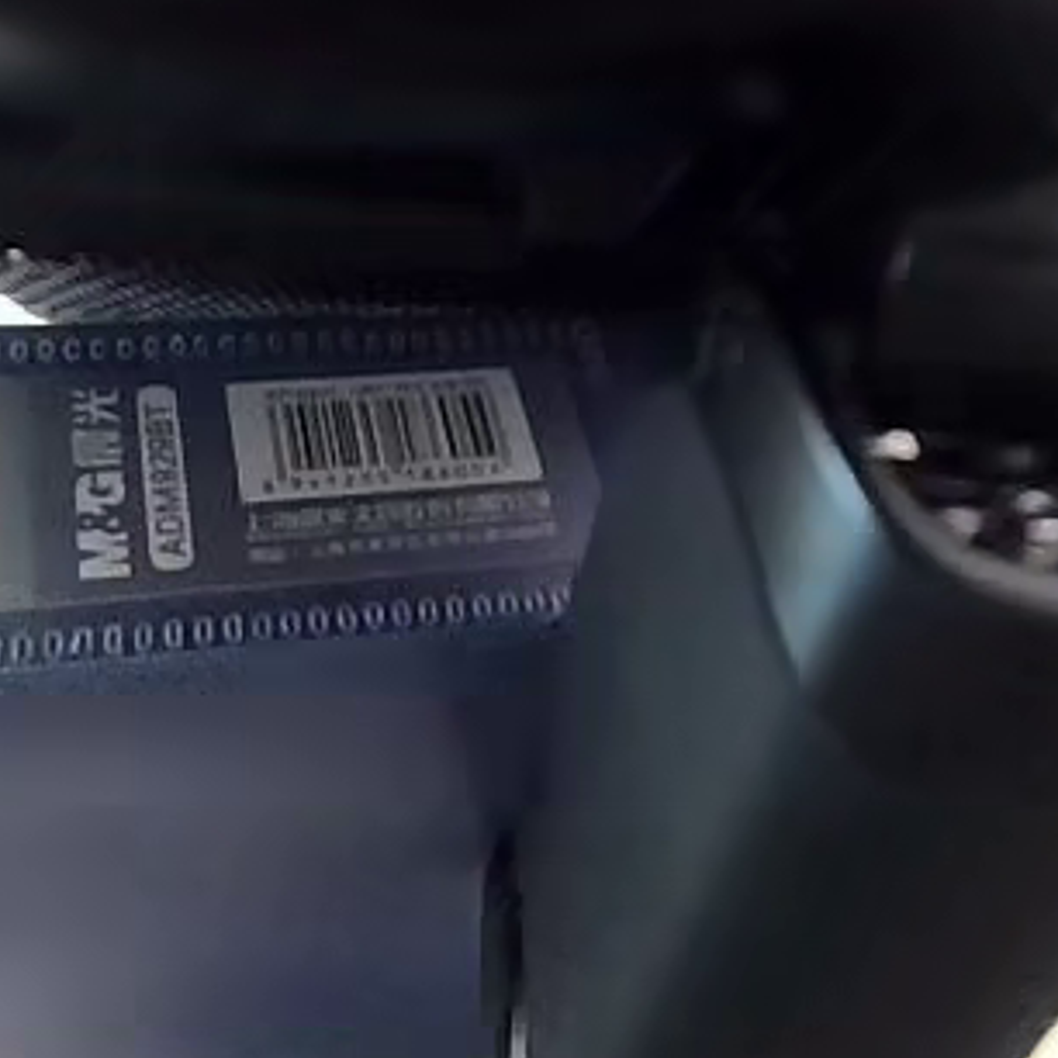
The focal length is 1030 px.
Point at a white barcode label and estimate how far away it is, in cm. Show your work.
Pixel: (357, 430)
Opposite edges: (232, 445), (526, 427)
Apparent size = √((526 - 232)² + (445 - 427)²) = 295 px
True size ≈ 2.4 cm
Distance = focal length × true size / apparent size = 1030 × 2.4 / 295 = 8.4 cm
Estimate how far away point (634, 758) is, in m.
0.062
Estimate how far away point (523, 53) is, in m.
0.056
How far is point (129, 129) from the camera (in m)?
0.057
